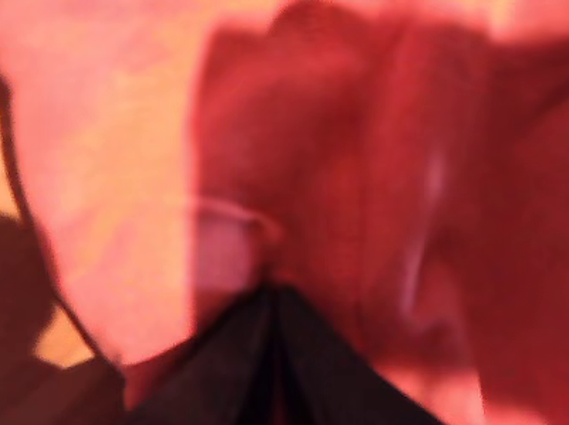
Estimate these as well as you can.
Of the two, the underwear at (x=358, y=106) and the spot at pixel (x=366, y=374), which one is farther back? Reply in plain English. Checking the underwear at (x=358, y=106) against the spot at pixel (x=366, y=374), the farther from the camera turns out to be the underwear at (x=358, y=106).
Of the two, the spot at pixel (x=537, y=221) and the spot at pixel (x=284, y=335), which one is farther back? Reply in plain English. Checking the spot at pixel (x=537, y=221) against the spot at pixel (x=284, y=335), the farther from the camera turns out to be the spot at pixel (x=537, y=221).
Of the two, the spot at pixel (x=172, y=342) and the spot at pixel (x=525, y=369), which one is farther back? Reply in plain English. Checking the spot at pixel (x=172, y=342) against the spot at pixel (x=525, y=369), the farther from the camera turns out to be the spot at pixel (x=525, y=369).
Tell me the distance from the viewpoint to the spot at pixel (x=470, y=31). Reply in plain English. The z-distance from the camera to the spot at pixel (x=470, y=31) is 5.0 in.
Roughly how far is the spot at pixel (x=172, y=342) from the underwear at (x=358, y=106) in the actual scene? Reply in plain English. A string stretched from the spot at pixel (x=172, y=342) to the underwear at (x=358, y=106) would measure 2.2 in.
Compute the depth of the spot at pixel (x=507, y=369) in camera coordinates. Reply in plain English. The distance between the camera and the spot at pixel (x=507, y=369) comes out to 5.3 in.
